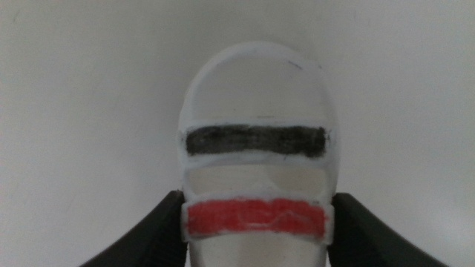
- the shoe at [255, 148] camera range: 9.6 cm
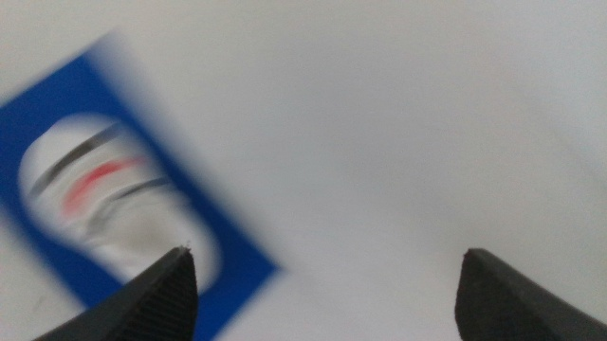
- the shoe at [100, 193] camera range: 25.8 cm
